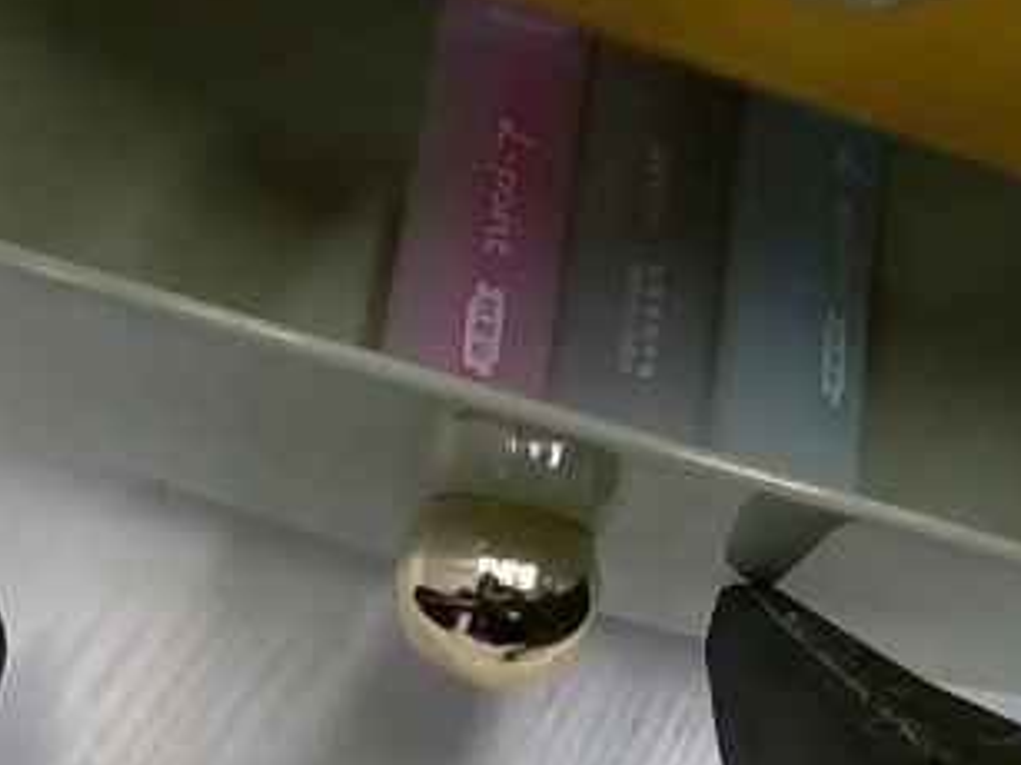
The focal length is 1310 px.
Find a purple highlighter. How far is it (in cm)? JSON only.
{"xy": [480, 251], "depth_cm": 18.1}
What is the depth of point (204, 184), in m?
0.20
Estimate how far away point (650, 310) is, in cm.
18.2
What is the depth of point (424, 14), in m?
0.21
